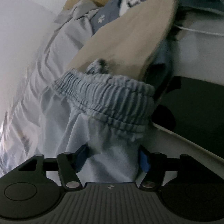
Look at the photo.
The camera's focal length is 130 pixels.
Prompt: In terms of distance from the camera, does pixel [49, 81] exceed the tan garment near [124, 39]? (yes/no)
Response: Yes

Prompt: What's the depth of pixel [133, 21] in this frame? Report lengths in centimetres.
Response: 22.5 cm

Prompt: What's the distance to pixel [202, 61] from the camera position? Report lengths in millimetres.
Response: 142 mm

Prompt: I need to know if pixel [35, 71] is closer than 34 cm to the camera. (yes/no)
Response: No

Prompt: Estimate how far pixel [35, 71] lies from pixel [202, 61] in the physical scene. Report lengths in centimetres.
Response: 91.3 cm

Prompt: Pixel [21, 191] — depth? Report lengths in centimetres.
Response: 4.2 cm

